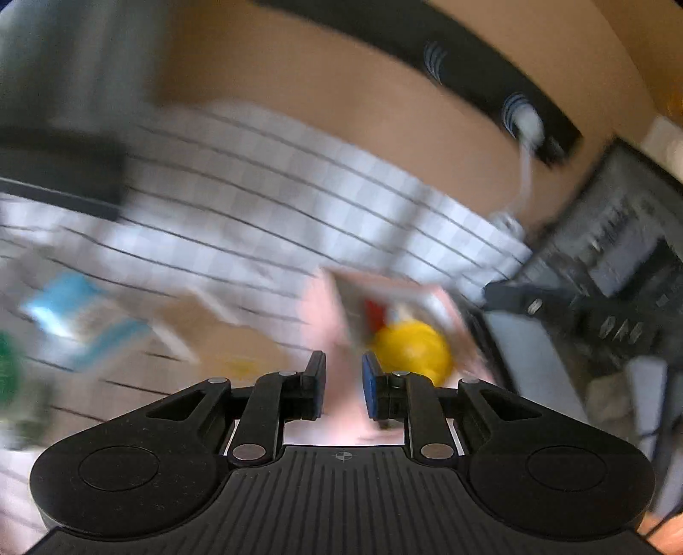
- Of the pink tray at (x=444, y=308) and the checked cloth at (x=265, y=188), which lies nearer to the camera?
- the checked cloth
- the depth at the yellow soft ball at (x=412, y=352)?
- 12.0 in
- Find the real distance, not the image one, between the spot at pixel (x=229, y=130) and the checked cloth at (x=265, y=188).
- 3.2 in
